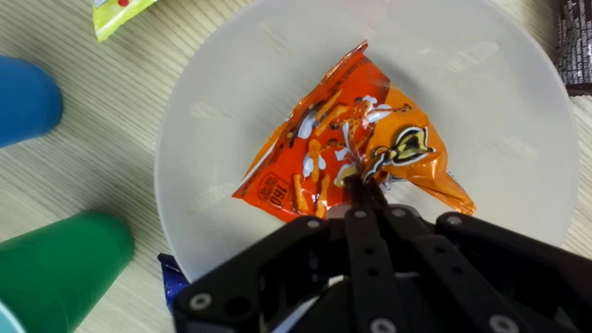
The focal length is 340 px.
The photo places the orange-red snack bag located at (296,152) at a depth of 17 cm.
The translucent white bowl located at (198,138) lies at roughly 18 cm from the camera.
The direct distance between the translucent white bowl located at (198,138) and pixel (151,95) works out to 9 cm.
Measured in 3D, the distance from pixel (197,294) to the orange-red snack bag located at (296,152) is 9 cm.
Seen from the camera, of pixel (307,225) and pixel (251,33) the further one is pixel (251,33).
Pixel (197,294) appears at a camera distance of 9 cm.
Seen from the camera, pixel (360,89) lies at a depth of 16 cm.
